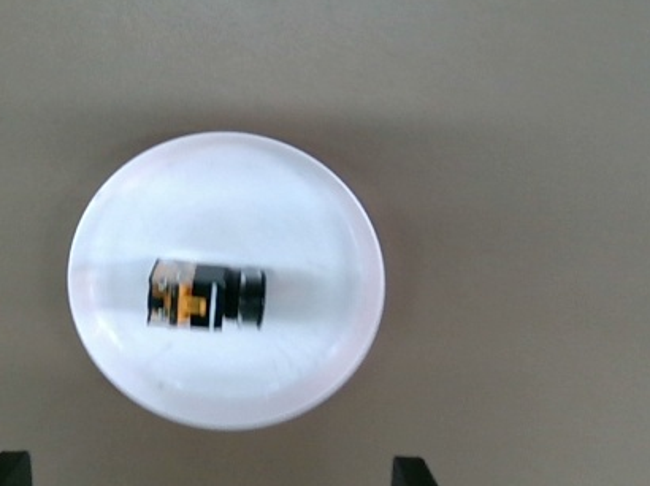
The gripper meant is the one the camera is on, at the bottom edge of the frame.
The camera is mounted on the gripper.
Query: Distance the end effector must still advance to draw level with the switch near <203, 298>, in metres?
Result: 0.181 metres
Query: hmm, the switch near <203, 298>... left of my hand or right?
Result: Left
